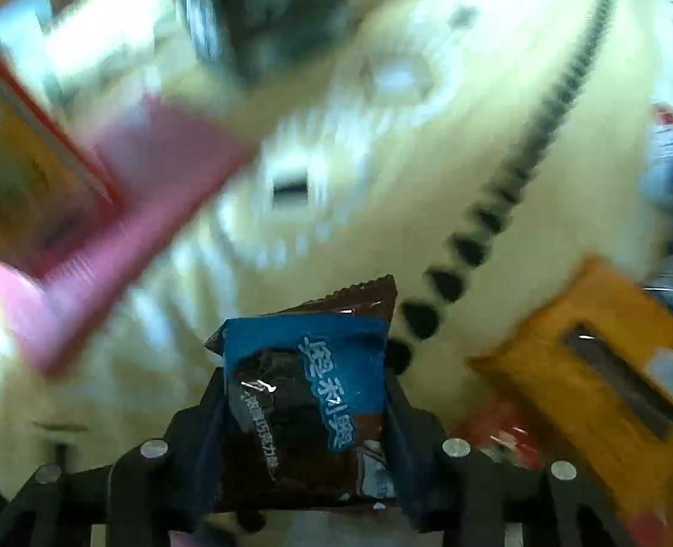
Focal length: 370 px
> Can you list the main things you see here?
Snack packets, a pink item, patterned cloth, gripper
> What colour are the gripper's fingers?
Black
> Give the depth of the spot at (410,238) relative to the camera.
About 0.162 m
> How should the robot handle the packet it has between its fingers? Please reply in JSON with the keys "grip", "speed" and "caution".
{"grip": "gentle, on both sides", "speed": "slow", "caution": "avoid squeezing hard, as the contents could be crushed or the wrapper could burst"}
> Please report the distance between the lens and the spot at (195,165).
About 0.189 m
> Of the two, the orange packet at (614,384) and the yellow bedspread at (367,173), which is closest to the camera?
The orange packet
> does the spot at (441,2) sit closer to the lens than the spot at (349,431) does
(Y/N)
N
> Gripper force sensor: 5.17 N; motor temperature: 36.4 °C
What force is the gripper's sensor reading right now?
5.17 N
